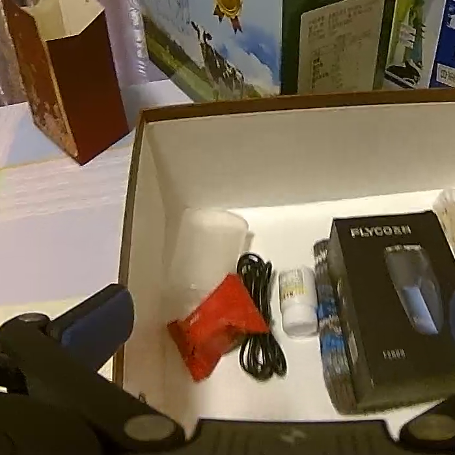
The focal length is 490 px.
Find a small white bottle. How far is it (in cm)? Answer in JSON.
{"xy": [296, 282], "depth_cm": 34.3}
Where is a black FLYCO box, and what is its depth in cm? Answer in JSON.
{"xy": [394, 267], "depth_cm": 31.0}
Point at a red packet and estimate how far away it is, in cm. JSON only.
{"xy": [227, 314], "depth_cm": 31.4}
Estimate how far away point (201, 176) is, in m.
0.39
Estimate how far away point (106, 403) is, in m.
0.06
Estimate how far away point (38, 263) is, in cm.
37.5
